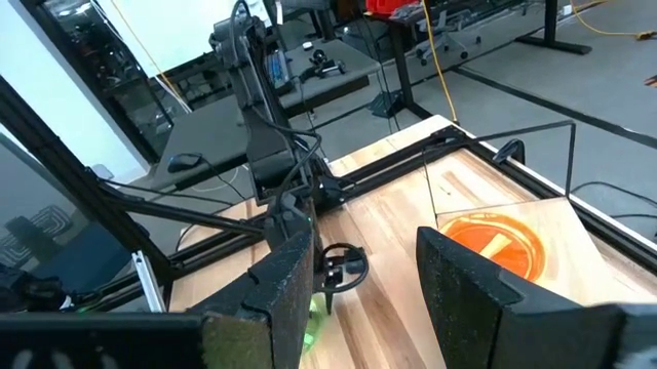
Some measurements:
[INFO] camera depth of the orange plate seen at column 522, row 252: 0.5 m
[INFO] range the spot at column 464, row 121 to the orange plate seen at column 522, row 252: 2.3 m
[INFO] range offset the spot at column 464, row 121 behind the spot at column 271, row 104: 2.1 m
[INFO] distance camera to the spot at column 502, row 78: 3.0 m
[INFO] the spot at column 577, row 21 distance from lens: 3.4 m
[INFO] lens-to-spot at column 127, row 132 distance: 3.5 m
[INFO] the spot at column 554, row 60 range from camera: 2.9 m
[INFO] direct distance the spot at column 127, row 132–the spot at column 577, row 21: 4.8 m
